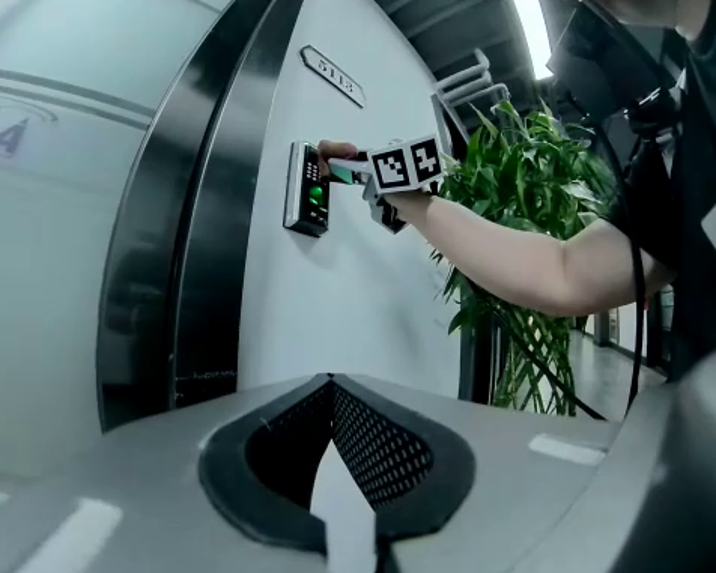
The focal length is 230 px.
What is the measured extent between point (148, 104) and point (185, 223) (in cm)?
26.3

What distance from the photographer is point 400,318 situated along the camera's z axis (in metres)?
0.66

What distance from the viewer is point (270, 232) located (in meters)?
0.36

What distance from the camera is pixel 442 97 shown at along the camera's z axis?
164.5 centimetres

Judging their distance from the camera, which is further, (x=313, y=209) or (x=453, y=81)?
(x=453, y=81)

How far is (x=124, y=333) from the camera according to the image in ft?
0.67

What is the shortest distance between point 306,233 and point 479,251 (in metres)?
0.30

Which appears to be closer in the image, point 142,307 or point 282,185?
point 142,307

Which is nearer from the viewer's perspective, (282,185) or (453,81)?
(282,185)

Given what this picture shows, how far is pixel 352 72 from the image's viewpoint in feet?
1.96

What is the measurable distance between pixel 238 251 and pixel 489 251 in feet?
1.15

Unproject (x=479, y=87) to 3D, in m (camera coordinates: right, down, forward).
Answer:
(1.114, -1.691, 1.462)

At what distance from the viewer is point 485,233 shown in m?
0.30

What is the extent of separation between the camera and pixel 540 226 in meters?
0.59

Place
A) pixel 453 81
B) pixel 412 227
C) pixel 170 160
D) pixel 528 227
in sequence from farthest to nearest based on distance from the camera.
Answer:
pixel 453 81, pixel 412 227, pixel 528 227, pixel 170 160

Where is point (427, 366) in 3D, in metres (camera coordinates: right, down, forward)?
(0.249, 0.282, 0.782)

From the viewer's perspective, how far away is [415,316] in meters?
0.73

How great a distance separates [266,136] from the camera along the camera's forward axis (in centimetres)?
35.7

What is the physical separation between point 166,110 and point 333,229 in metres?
0.40

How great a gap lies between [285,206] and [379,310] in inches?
13.46

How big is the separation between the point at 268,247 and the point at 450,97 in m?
2.32

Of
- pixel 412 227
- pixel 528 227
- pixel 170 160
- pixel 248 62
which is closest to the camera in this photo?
pixel 170 160

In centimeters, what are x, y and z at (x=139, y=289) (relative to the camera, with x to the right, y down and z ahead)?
(-28.8, 1.0, 22.3)
